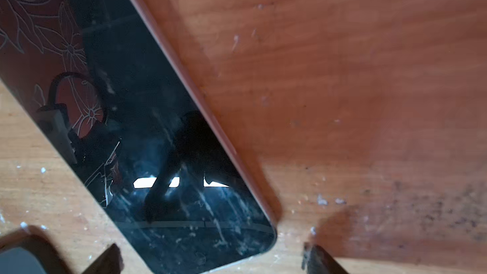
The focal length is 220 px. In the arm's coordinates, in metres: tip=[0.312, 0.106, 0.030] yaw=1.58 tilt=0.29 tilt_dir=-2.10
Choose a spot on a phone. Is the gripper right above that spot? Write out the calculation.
Phone: pixel (60, 25)
Where the gripper would land: (215, 243)
Offset right in the picture ≈ -0.061 m
Offset up in the picture ≈ 0.087 m
Picture right, in the arm's axes = (cos(yaw), sin(yaw)) = (cos(1.58), sin(1.58)) = (-0.009, 1.000)
Picture up, in the arm's axes = (-sin(yaw), cos(yaw)) = (-1.000, -0.009)
Move = offset right × picture right + offset up × picture up = -0.061 × (-0.009, 1.000) + 0.087 × (-1.000, -0.009) = (-0.086, -0.062) m
New position = tip + move = (0.312, 0.106) + (-0.086, -0.062) = (0.226, 0.044) m
Distance to move = √((-0.086)² + (-0.062)²) = 0.106 m
Lined up (within 0.02 m)? 0.106 ≥ 0.02, so no
